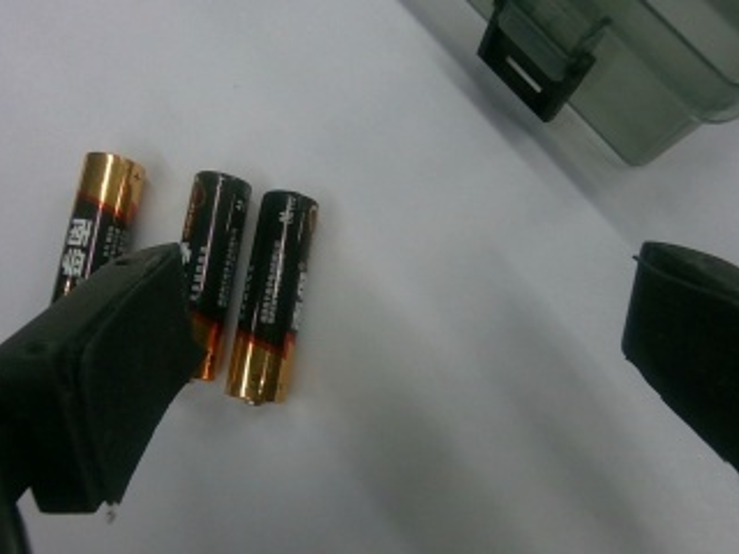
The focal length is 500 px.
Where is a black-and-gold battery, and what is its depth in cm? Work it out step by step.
Pixel: (262, 365)
Edge pixels: (254, 404), (291, 193)
Span in the image = √((291 - 254)² + (404 - 193)²) = 214 px
True span ≈ 5.0 cm
Distance from the camera = focal length · true span / span in the image = 500 · 5.0 / 214 = 11.7 cm
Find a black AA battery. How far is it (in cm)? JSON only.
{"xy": [220, 190], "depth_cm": 12.0}
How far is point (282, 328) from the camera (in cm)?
11.5
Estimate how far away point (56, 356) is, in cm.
5.8
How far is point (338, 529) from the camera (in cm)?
11.8
